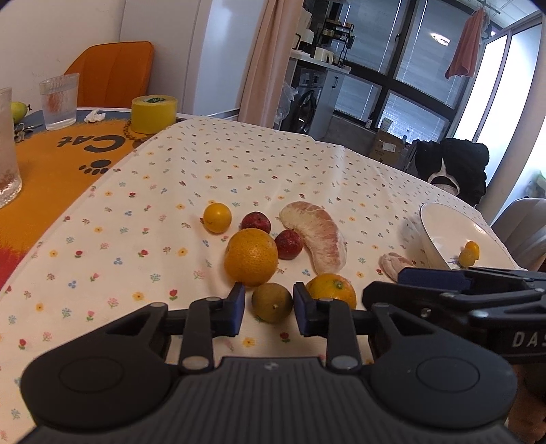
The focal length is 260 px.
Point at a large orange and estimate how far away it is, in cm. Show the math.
Pixel: (251, 257)
Edge pixels: (247, 286), (255, 228)
Apparent size = sqrt((255 - 247)**2 + (286 - 228)**2) = 59 px
Physical size ~ 4.0 cm
Depth = focal length * physical size / apparent size = 260 * 4.0 / 59 = 17.6 cm
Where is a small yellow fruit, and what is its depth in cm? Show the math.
Pixel: (217, 217)
Edge pixels: (212, 233), (221, 203)
Apparent size = sqrt((221 - 212)**2 + (233 - 203)**2) = 31 px
Physical size ~ 2.7 cm
Depth = focal length * physical size / apparent size = 260 * 2.7 / 31 = 22.6 cm
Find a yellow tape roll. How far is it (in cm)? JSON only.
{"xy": [154, 113], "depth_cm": 34.0}
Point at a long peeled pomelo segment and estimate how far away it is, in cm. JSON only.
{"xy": [316, 236], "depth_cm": 22.7}
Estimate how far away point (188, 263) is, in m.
0.17
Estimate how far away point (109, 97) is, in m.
0.74
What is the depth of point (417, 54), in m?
1.82
